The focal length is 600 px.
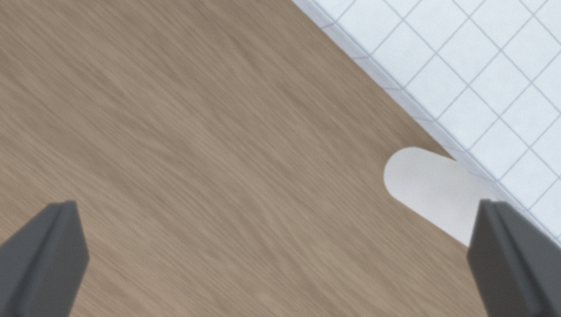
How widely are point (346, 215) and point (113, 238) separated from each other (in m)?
0.365

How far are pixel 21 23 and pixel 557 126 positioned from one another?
0.801 meters

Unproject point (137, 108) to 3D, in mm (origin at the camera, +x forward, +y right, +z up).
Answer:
(901, -214, 74)

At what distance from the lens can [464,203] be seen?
2.211 ft

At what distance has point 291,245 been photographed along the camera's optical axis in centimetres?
96.1

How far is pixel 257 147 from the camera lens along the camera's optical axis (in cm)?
93.2

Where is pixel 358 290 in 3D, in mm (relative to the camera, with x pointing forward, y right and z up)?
(986, 128, -216)

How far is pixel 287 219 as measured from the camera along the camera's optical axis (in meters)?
0.954

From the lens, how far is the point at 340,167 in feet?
3.125

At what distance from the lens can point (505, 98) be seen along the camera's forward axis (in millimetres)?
249

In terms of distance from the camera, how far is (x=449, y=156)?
0.972 m

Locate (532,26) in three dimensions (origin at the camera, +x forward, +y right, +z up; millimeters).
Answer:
(246, 101, 53)

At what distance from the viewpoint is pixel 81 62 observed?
882mm

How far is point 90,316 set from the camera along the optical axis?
0.937 metres
